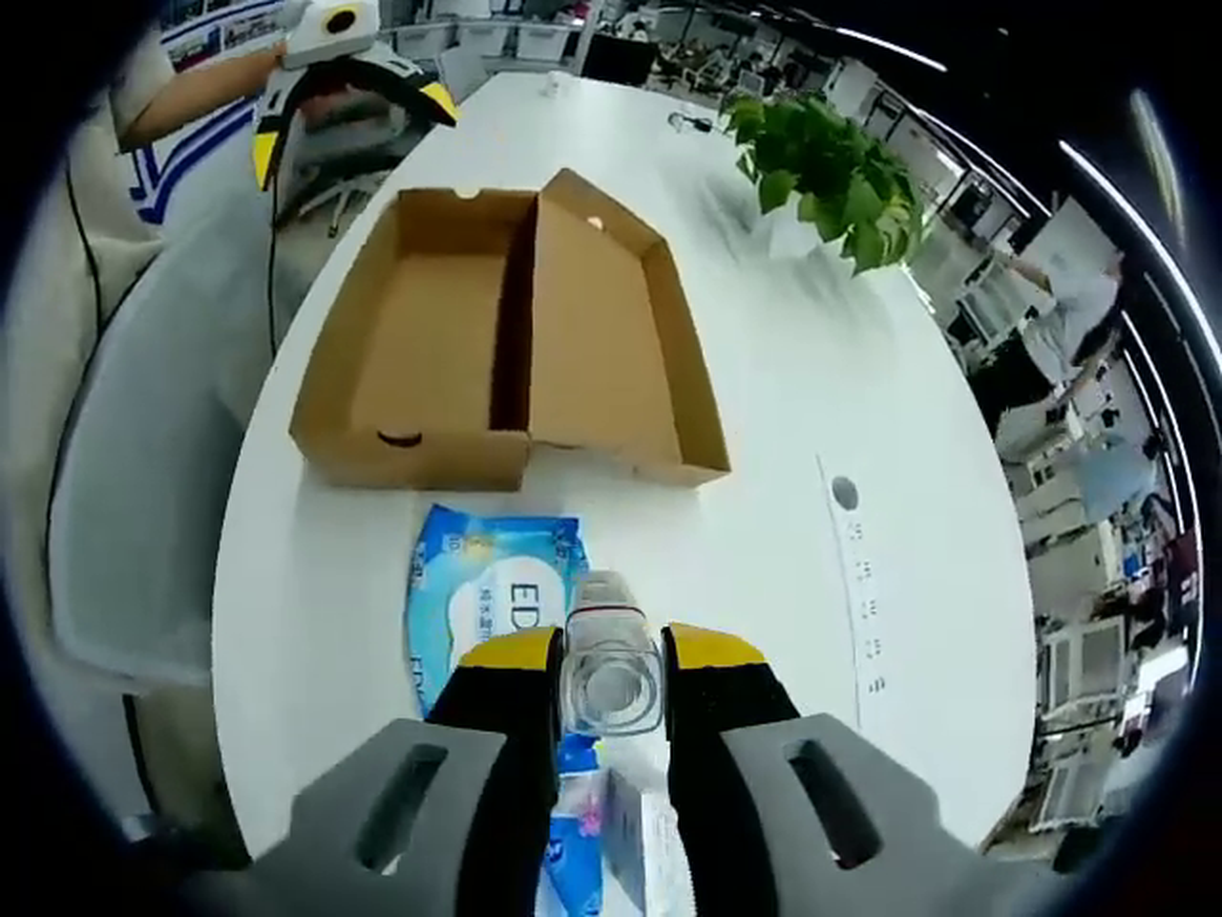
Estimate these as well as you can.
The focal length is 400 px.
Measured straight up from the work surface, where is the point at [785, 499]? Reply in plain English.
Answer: The point at [785, 499] is 0 mm above the work surface.
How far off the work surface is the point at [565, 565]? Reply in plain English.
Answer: The point at [565, 565] is 35 mm above the work surface.
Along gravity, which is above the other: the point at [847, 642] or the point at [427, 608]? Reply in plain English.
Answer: Of the point at [847, 642] and the point at [427, 608], the point at [427, 608] is higher.
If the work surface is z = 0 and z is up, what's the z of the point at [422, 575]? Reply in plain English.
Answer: The point at [422, 575] is 39 mm above the work surface.
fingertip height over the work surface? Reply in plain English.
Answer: The tool tip's height over the work surface is 157 mm.
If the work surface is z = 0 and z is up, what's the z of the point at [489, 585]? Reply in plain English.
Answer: The point at [489, 585] is 41 mm above the work surface.
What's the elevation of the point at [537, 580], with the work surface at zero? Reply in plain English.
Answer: Relative to the work surface, the height of the point at [537, 580] is 38 mm.
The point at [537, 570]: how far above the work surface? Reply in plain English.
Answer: The point at [537, 570] is 38 mm above the work surface.
